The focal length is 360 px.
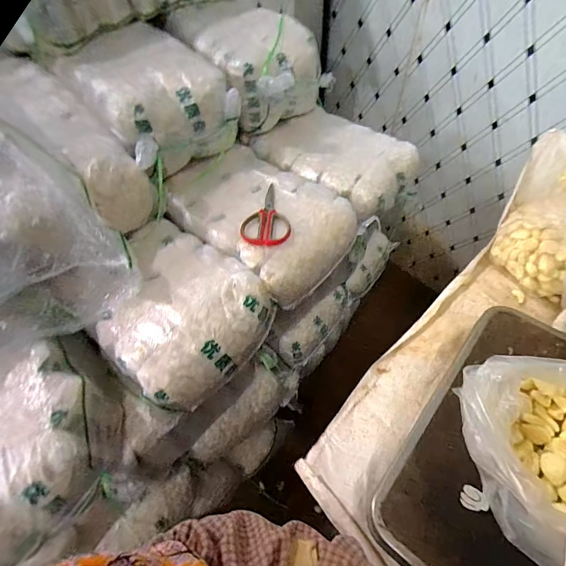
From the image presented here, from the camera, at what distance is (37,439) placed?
0.503 m

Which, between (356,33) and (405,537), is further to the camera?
(356,33)

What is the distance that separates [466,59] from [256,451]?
4.022 feet

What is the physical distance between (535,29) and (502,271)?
2.145ft

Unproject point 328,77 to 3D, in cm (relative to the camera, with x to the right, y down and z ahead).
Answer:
(12.4, -55.8, 96.7)

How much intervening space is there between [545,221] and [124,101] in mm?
803

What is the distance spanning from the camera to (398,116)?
4.058 feet

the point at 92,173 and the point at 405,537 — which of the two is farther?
the point at 92,173

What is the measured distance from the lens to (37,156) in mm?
594

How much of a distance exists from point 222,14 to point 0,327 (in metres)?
0.887

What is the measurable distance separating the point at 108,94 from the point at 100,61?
4.00 inches

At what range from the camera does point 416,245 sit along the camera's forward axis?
1538mm

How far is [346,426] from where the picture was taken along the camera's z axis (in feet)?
1.627

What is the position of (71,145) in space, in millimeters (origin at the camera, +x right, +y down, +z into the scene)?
(-379, -247, 638)

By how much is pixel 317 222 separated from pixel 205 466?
0.638 metres

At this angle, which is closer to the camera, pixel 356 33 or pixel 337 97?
pixel 356 33

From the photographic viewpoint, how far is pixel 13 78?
2.204 feet

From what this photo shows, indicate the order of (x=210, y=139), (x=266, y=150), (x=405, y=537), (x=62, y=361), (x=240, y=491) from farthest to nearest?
(x=240, y=491) > (x=266, y=150) > (x=210, y=139) > (x=62, y=361) > (x=405, y=537)

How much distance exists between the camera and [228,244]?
0.699 m

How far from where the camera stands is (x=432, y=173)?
4.171 ft

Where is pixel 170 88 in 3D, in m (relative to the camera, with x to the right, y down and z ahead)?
(-0.228, -0.394, 0.724)

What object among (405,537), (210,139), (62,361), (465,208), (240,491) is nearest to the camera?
(405,537)

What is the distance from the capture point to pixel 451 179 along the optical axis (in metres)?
1.231
